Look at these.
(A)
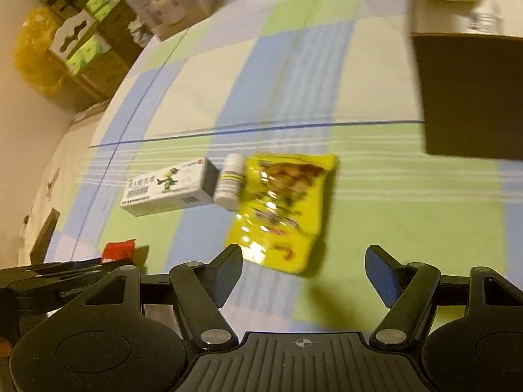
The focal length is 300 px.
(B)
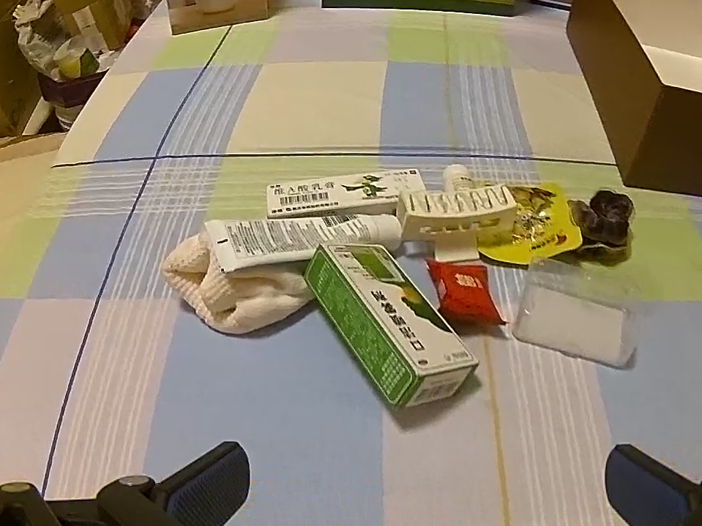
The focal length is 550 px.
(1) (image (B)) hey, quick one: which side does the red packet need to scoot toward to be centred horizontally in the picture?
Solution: left
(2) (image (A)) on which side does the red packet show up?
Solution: left
